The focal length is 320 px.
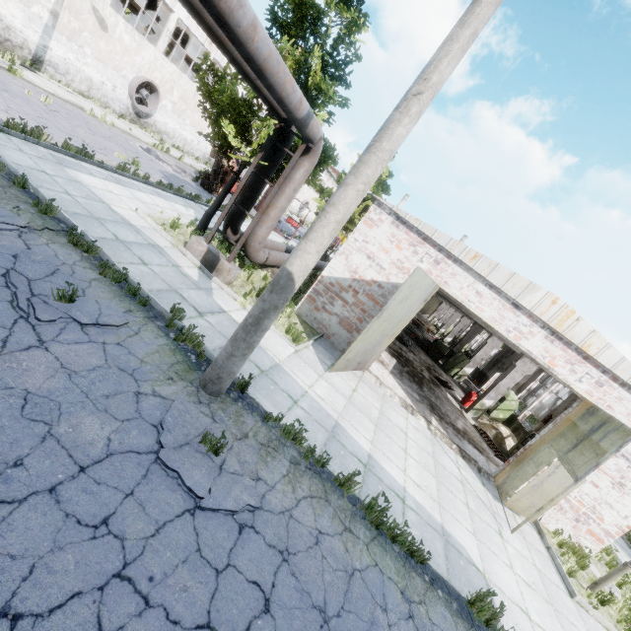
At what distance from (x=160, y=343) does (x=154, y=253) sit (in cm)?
390

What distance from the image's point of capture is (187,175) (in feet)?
71.9

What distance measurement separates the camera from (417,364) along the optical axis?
715 inches

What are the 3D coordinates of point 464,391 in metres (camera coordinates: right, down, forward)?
(9.70, 4.96, 20.48)

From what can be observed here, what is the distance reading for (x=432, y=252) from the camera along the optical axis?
1050 centimetres

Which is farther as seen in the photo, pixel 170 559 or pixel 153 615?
pixel 170 559

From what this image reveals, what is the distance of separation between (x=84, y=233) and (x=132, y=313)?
2.59 meters

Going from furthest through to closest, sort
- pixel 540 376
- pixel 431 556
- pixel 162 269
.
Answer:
pixel 540 376, pixel 162 269, pixel 431 556

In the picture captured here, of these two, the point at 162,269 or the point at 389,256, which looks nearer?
the point at 162,269

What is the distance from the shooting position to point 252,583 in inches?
137

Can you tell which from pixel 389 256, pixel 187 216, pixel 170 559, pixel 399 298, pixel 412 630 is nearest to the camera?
pixel 170 559

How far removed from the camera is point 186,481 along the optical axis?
385cm

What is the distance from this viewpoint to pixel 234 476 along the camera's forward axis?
14.5 feet

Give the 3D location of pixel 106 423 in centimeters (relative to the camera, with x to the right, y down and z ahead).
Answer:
(-258, 134, 390)

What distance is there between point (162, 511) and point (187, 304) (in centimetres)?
489

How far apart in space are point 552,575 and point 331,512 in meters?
7.28

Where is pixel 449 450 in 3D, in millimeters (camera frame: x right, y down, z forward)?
(4453, 4486, 10516)

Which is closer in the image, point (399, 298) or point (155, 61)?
point (399, 298)

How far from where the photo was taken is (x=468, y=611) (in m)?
5.15

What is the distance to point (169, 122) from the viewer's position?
26.6 metres

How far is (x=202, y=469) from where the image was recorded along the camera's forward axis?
421cm

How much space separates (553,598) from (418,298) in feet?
25.4

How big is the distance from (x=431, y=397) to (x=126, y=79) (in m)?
28.3
